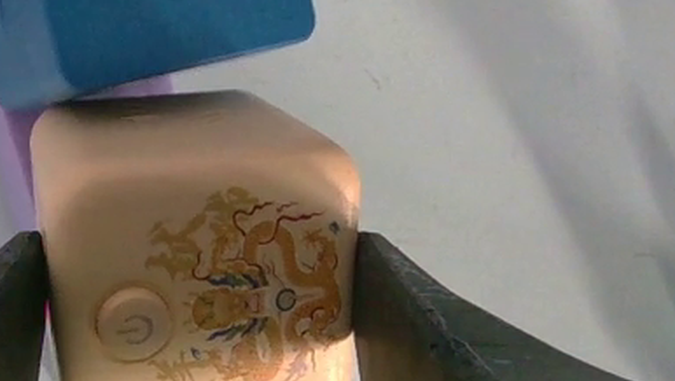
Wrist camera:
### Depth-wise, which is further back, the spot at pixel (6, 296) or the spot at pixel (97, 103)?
The spot at pixel (97, 103).

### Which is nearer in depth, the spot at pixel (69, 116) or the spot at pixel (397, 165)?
The spot at pixel (69, 116) is nearer.

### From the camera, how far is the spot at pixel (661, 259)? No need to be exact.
38 cm.

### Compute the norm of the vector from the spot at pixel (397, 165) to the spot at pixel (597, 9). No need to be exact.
Straight line: 13 cm.

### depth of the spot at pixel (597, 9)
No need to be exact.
About 35 cm.

